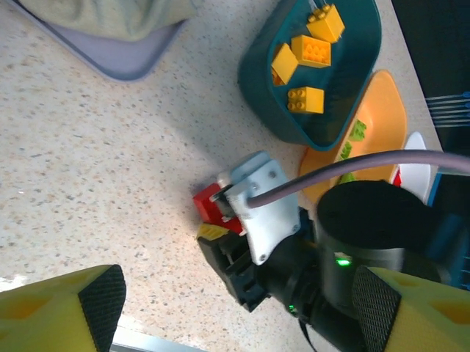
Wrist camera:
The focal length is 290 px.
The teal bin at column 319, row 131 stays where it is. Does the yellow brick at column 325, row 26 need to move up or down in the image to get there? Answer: down
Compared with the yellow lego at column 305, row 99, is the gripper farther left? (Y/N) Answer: Y.
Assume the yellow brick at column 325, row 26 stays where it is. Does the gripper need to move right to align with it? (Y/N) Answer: Y.
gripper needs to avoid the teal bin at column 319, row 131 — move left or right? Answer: left
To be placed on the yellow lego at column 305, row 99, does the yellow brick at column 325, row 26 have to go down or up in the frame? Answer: down
